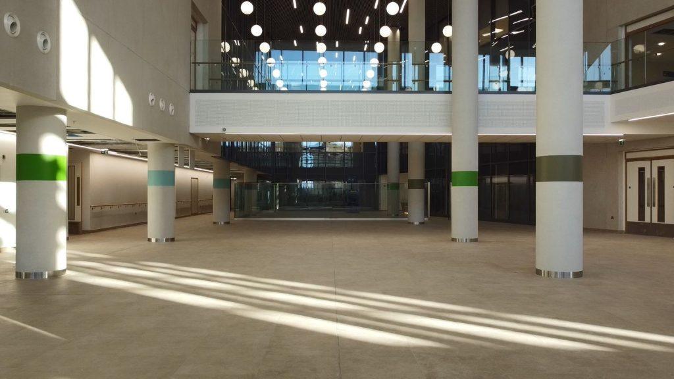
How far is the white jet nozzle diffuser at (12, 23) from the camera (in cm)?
755.5
